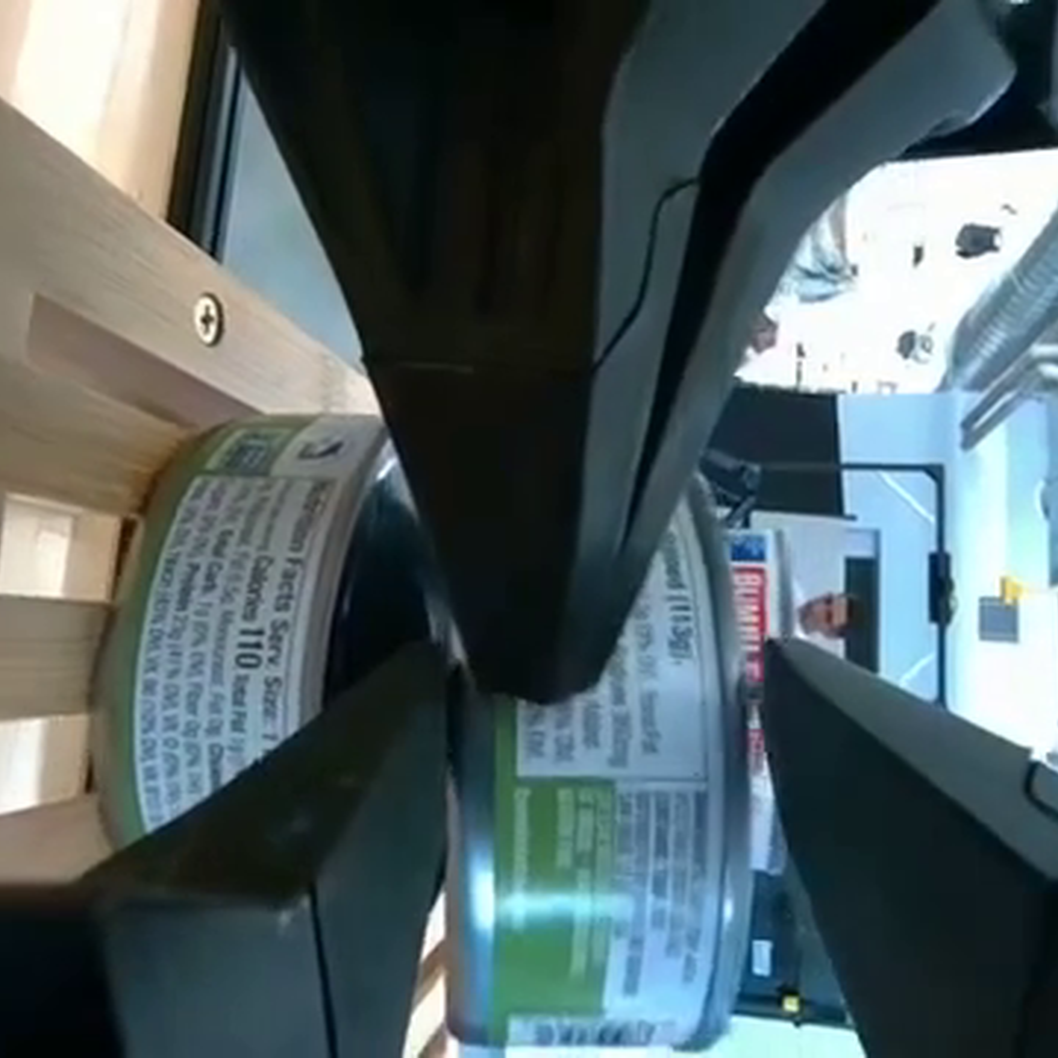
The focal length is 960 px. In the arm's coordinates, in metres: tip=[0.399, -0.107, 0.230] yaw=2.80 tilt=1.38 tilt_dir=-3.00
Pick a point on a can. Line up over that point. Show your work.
Can: pixel (601, 880)
Spot straight below the gripper: (588, 688)
Error right in the picture ≈ -0.008 m
Error up in the picture ≈ -0.020 m
Picture right, in the arm's axes = (cos(yaw), sin(yaw)) = (cos(2.80), sin(2.80)) = (-0.942, 0.335)
Picture up, in the arm's axes = (-sin(yaw), cos(yaw)) = (-0.335, -0.942)
Move = error right · picture right + error up · picture up = -0.008 · (-0.942, 0.335) + (-0.020) · (-0.335, -0.942) = (0.014, 0.016) m
New position = tip + move = (0.399, -0.107) + (0.014, 0.016) = (0.413, -0.091) m
Distance to move = √(0.014² + 0.016²) = 0.021 m
Lined up to begin with (within 0.02 m)? 0.021 ≥ 0.02, so no
